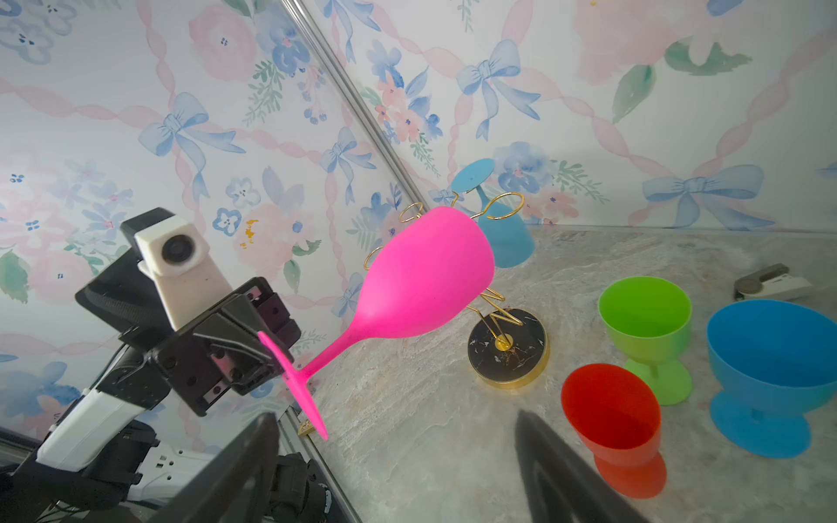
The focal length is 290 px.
[request] If the gripper's shell got scuffed by the red cup at (608, 402), which side, left or right in the camera's view, would the scuff most likely be on?
[reply] right
[request] Mirror this picture across its vertical midline: is the red cup at (608, 402) now right or left of centre?
[reply] left
[request] Tapping the green cup at (643, 306) on its left edge sends it which way, away from the centre or toward the centre of the image?
[reply] away from the centre
